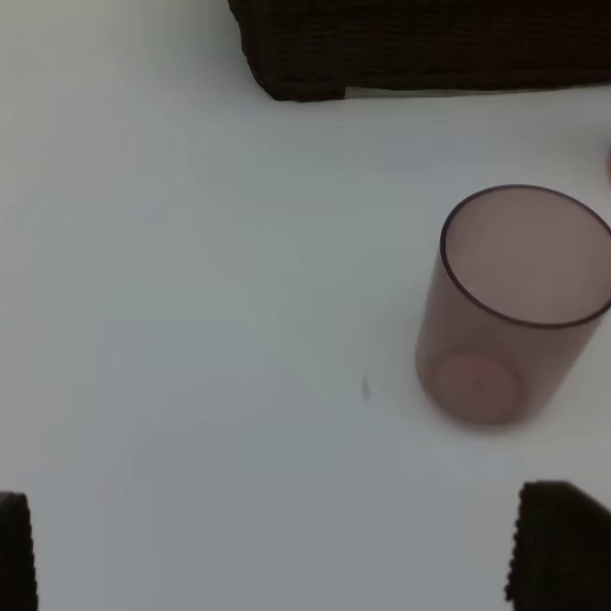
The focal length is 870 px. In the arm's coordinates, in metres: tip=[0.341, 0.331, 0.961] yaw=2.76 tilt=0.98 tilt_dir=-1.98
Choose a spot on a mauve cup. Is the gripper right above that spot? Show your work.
Mauve cup: at (531, 265)
Spot straight below the gripper: below the picture
Gap right in the picture ~ 0.123 m
Gap up in the picture ~ 0.171 m
Picture right, in the arm's axes = (cos(yaw), sin(yaw)) = (cos(2.76), sin(2.76)) = (-0.928, 0.372)
Picture up, in the arm's axes = (-sin(yaw), cos(yaw)) = (-0.372, -0.928)
Move = gap right * picture right + gap up * picture up = 0.123 * (-0.928, 0.372) + 0.171 * (-0.372, -0.928) = (-0.178, -0.113) m
Goal = tip + move = (0.341, 0.331) + (-0.178, -0.113) = (0.163, 0.218) m
Length of the move = sqrt((-0.178)**2 + (-0.113)**2) = 0.211 m
Lined up (within 0.02 m)? 0.211 >= 0.02, so no
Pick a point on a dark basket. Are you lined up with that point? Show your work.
Dark basket: at (332, 23)
Spot straight below the gripper: below the picture
Gap right in the picture ~ 0.050 m
Gap up in the picture ~ 0.337 m
Picture right, in the arm's axes = (cos(yaw), sin(yaw)) = (cos(2.76), sin(2.76)) = (-0.928, 0.372)
Picture up, in the arm's axes = (-sin(yaw), cos(yaw)) = (-0.372, -0.928)
Move = gap right * picture right + gap up * picture up = 0.050 * (-0.928, 0.372) + 0.337 * (-0.372, -0.928) = (-0.172, -0.294) m
Goal = tip + move = (0.341, 0.331) + (-0.172, -0.294) = (0.169, 0.037) m
Length of the move = sqrt((-0.172)**2 + (-0.294)**2) = 0.341 m
Lined up (within 0.02 m)? 0.341 >= 0.02, so no
